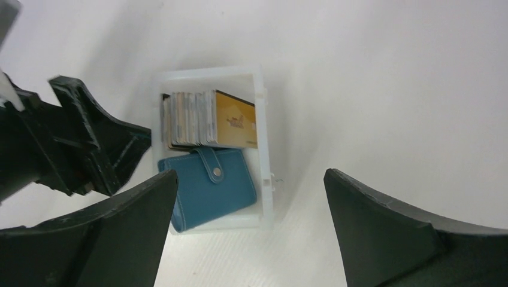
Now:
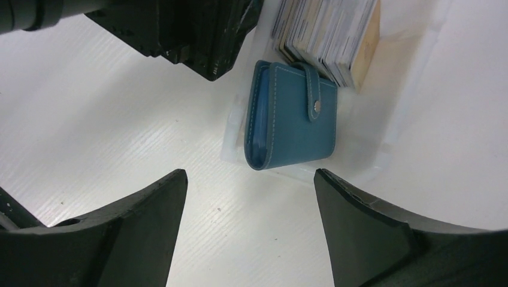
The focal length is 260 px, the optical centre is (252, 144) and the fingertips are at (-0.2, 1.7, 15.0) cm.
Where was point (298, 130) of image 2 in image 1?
[206, 193]
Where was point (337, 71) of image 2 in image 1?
[216, 144]
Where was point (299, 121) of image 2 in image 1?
[206, 187]
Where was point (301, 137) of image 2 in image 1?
[212, 197]
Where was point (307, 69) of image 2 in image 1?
[200, 150]
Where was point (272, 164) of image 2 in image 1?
[190, 225]
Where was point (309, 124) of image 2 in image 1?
[216, 186]
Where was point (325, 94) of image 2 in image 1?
[227, 159]
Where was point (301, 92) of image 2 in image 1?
[200, 167]
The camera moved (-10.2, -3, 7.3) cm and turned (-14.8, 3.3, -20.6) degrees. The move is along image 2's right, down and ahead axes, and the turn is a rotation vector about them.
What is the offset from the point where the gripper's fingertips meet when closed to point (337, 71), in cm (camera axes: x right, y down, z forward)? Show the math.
Match in image 1: (216, 144)
Lens distortion: small
With the camera's turn undone = (216, 144) rotated by (14.8, -3.3, 20.6) degrees = (214, 60)
Disparity in x = 214 - 337 = -123 px
Pixels from centre = 214 - 252 = -38 px
Depth = (focal length * move right - pixels from centre * move ahead) / disparity = (260 * (-10.2) - (-38) * 7.3) / (-123) = (-2652 - (-277.4)) / (-123) = -2374.6 / (-123) = 19.3 cm
Right of the camera = (x - centre x) * depth / focal length = (337 - 252) * 19.3 / 260 = 6.3 cm
Down from the camera = (y - centre y) * depth / focal length = (71 - 144) * 19.3 / 260 = -5.4 cm
From the fingertips = (right, down, depth) - fingertips = (6.3, -5.4, 19.3) - (-0.2, 1.7, 15.0) = (6.5, -7.1, 4.3) cm
Between the fingers? no
